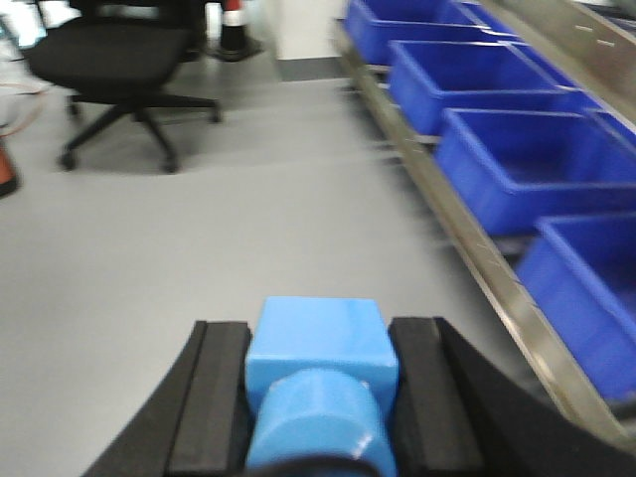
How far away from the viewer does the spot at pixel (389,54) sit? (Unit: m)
~1.87 metres.
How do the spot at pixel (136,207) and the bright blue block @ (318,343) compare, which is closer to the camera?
The bright blue block @ (318,343).
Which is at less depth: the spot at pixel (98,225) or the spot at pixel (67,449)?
The spot at pixel (67,449).
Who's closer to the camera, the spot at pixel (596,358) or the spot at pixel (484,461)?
The spot at pixel (484,461).
